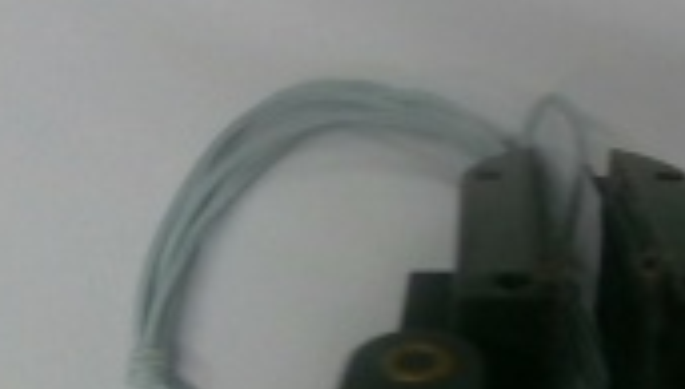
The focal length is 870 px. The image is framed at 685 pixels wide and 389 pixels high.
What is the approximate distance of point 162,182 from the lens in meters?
0.13

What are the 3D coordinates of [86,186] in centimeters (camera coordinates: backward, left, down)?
(-12.7, 3.5, -0.1)

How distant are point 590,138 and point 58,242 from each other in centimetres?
7.4

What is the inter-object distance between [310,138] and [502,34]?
0.03 metres

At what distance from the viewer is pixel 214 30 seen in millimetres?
134

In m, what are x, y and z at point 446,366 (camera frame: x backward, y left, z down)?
(-0.069, -0.008, 0.014)

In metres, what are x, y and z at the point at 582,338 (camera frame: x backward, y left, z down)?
(-0.090, -0.025, 0.015)

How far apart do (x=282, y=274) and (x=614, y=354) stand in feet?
0.16

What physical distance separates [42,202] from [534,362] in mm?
79

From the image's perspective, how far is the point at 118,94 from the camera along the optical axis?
0.13 metres

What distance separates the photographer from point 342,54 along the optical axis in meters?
0.13

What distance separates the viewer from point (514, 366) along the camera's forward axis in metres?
0.07

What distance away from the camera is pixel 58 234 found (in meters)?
0.12

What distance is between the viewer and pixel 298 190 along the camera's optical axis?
0.401 feet

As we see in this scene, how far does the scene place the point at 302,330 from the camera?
11.5cm

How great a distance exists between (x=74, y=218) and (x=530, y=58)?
0.07m

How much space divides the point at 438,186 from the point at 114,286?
45mm

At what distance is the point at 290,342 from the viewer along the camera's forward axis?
0.377 ft
